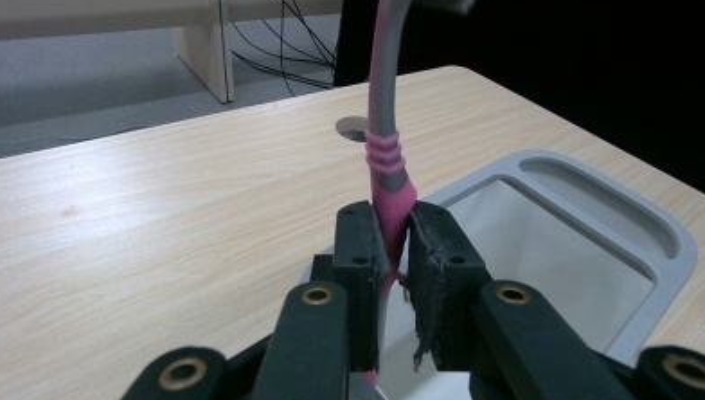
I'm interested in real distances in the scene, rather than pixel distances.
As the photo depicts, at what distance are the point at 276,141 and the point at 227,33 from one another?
130.1 centimetres

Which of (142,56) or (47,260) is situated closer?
(47,260)

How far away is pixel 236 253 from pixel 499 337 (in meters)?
0.22

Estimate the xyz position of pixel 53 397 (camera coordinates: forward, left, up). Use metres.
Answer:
(0.178, 0.137, -0.090)

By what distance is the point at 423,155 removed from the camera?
376 mm

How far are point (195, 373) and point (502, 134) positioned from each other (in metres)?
0.43

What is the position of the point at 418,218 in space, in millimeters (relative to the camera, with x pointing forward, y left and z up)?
(98, -17, -5)

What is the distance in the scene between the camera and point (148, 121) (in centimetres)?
150.3

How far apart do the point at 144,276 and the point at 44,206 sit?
0.10m

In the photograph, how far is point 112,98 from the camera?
1597 mm

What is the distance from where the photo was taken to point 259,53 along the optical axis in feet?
6.29

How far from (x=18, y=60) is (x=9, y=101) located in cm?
38.9

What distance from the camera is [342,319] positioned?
0.06 metres

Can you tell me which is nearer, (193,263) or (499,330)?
(499,330)

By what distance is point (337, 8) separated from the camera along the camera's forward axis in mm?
1662

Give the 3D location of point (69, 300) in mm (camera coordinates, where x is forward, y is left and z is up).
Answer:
(215, 157, -55)

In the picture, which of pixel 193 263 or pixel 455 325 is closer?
pixel 455 325

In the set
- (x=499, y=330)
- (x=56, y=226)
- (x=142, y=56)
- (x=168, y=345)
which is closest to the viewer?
(x=499, y=330)

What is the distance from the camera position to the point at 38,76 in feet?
5.43

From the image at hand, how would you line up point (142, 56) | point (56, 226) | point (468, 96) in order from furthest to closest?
point (142, 56)
point (468, 96)
point (56, 226)

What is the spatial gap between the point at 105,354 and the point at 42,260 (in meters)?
0.08

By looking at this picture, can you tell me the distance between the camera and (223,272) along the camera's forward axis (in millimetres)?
243

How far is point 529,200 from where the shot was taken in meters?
0.16
